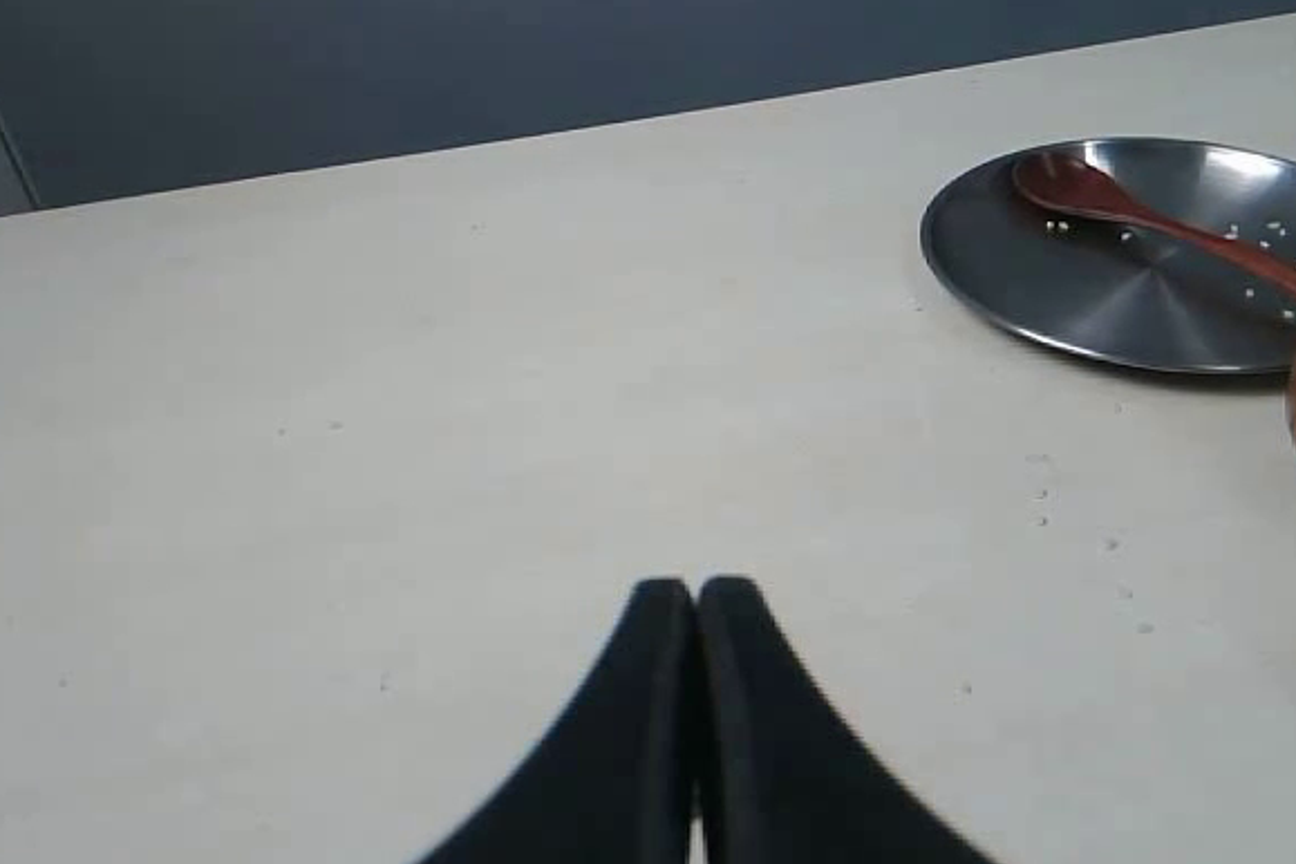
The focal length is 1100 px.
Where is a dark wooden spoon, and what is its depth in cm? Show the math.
Position in the image: (1055, 182)
Endpoints: (1014, 166), (1290, 265)
Size in the image = √((1290 − 1014)² + (265 − 166)²) = 293 px
Physical size ≈ 13.5 cm
Depth = focal length × physical size ÷ size in the image = 1100 × 13.5 ÷ 293 = 50.7 cm
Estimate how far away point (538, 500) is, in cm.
39.4
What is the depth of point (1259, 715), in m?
0.30
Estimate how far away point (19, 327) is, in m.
0.53
